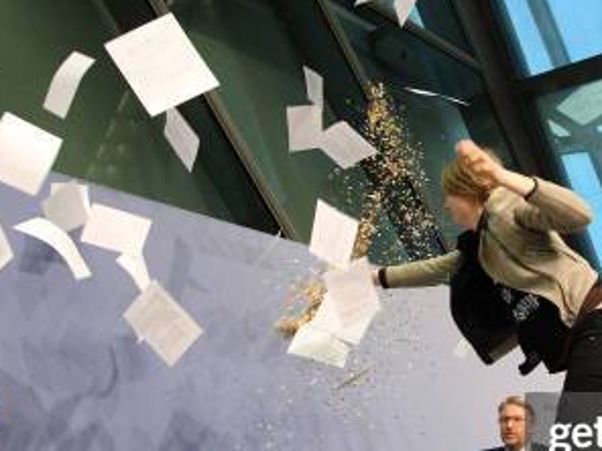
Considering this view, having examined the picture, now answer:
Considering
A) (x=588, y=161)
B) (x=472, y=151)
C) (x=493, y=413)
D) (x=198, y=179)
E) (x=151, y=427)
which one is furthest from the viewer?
(x=588, y=161)

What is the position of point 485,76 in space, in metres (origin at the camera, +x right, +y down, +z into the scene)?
(1.09, -0.88, 5.46)

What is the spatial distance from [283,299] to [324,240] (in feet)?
1.09

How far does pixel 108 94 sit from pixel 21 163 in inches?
38.0

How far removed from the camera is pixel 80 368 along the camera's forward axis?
2.67m

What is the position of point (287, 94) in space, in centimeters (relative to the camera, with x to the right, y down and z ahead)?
(-5, -56, 411)

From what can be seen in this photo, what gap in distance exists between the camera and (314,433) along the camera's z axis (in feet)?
10.6

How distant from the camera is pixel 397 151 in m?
4.46

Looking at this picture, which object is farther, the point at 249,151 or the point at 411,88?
the point at 411,88

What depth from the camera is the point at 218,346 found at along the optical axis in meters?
3.05

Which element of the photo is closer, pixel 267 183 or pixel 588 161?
pixel 267 183

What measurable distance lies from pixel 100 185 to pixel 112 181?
144 mm

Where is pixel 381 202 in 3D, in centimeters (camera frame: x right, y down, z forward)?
(36, -10, 418)

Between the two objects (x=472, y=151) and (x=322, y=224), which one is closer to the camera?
(x=472, y=151)

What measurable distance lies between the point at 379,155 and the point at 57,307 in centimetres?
206

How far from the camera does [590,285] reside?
64.5 inches

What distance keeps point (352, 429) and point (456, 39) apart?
9.20 feet

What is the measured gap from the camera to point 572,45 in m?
5.33

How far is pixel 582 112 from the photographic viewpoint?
536 centimetres

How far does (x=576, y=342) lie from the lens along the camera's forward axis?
1566 mm

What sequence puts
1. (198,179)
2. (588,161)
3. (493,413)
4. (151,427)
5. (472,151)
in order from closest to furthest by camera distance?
(472,151), (151,427), (198,179), (493,413), (588,161)

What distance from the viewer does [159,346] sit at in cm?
283

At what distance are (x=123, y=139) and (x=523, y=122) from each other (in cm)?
301
